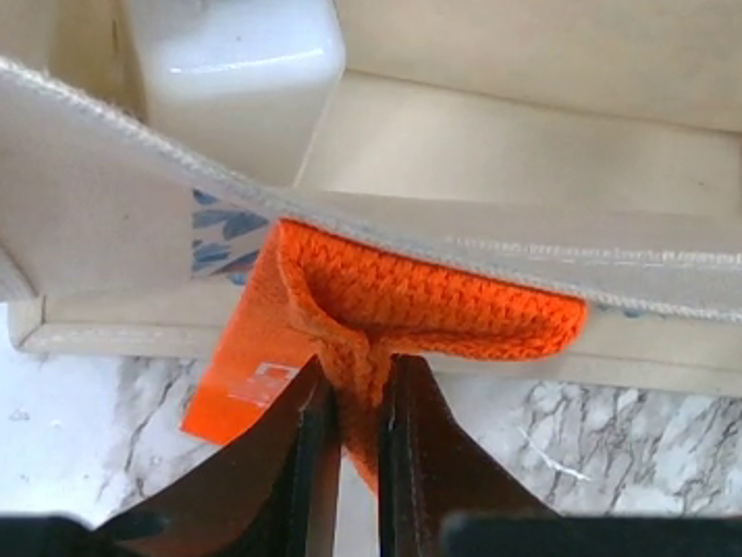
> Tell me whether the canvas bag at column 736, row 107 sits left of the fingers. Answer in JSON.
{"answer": false}
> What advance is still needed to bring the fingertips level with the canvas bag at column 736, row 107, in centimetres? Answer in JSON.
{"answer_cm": 20.1}
